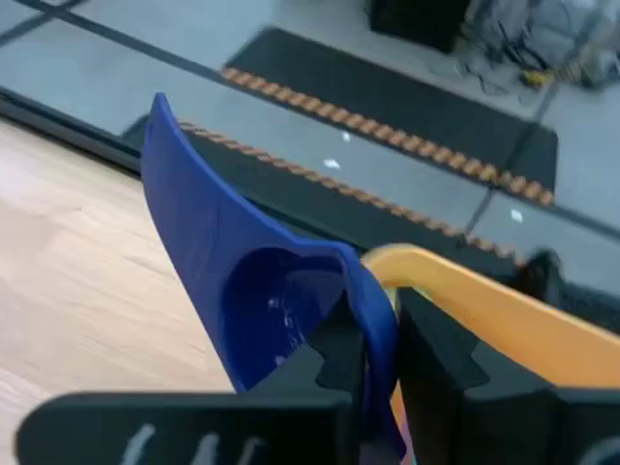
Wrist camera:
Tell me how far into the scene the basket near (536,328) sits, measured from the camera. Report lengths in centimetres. around 23 centimetres
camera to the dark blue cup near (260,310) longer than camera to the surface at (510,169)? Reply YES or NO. NO
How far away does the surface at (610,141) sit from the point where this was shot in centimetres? around 183 centimetres
